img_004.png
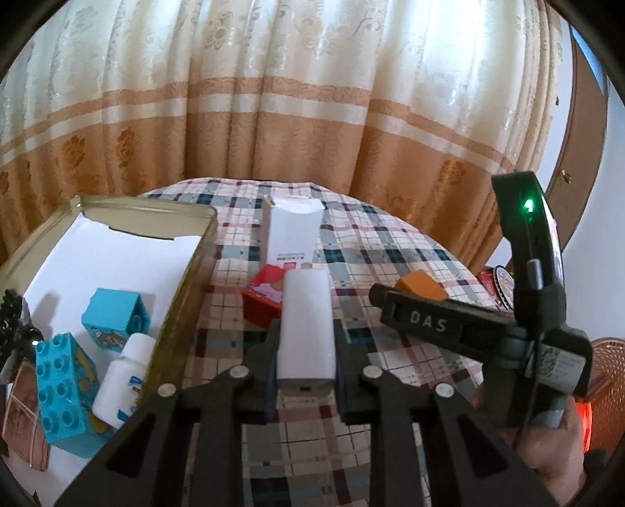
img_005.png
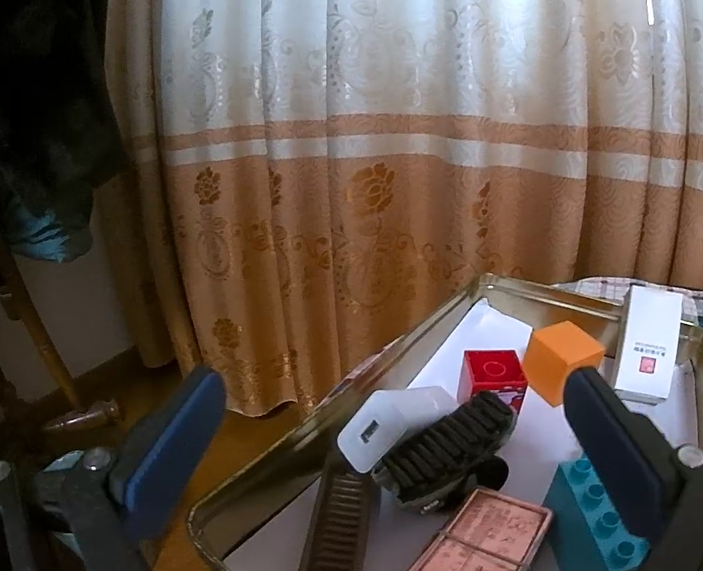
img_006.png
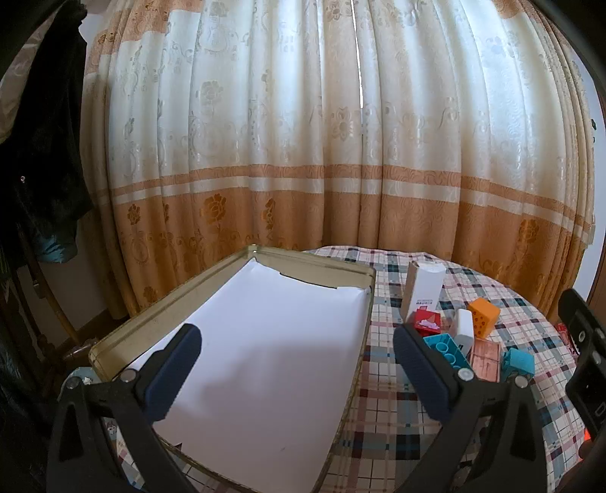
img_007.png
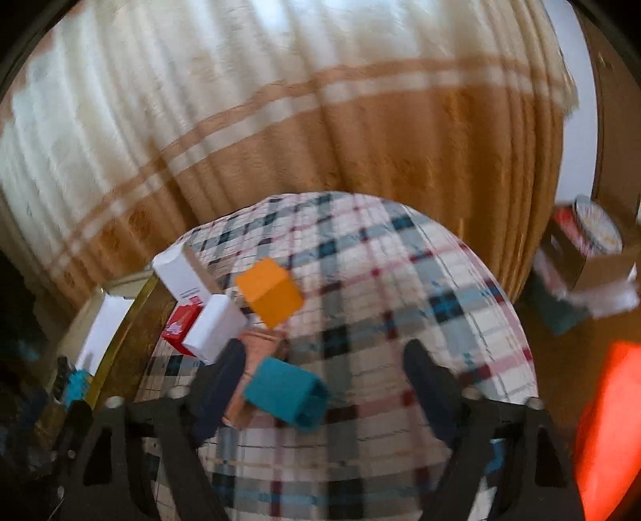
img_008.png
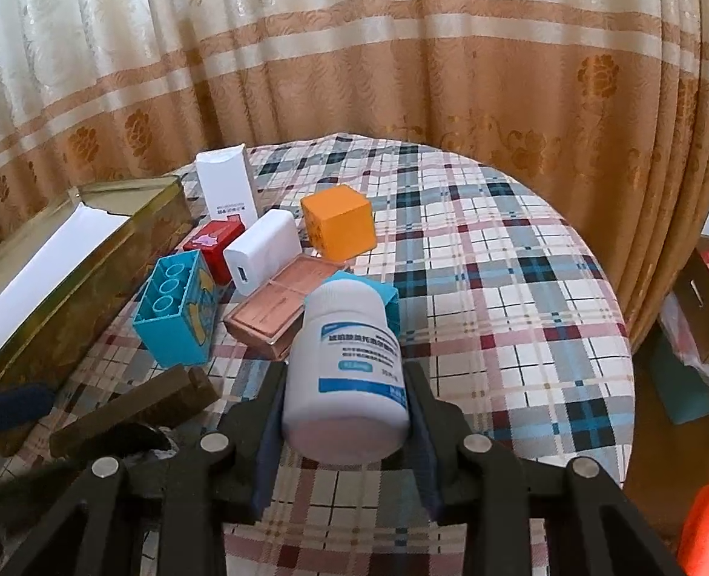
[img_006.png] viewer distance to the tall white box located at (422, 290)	247 millimeters
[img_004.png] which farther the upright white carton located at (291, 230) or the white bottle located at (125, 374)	the upright white carton
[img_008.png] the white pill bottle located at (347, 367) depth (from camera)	95 millimeters
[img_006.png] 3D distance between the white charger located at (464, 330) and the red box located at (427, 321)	46 millimeters
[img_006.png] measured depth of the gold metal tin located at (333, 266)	324 millimeters
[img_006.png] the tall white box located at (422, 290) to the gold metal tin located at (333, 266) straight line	129 millimeters
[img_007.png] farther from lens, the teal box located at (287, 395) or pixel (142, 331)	pixel (142, 331)
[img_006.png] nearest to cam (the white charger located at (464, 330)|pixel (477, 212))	the white charger located at (464, 330)
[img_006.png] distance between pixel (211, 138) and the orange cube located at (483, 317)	701 millimeters
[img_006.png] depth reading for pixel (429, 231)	459 millimeters
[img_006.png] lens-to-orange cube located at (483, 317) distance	205 millimeters
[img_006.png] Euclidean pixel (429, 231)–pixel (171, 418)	550 millimeters
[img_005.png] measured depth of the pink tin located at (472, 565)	128 millimeters
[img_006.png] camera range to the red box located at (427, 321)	221 millimeters
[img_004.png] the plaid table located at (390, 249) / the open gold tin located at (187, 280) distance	238 millimeters
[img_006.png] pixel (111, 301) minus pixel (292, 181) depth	371 millimeters
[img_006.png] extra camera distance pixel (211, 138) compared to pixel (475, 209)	130 millimeters
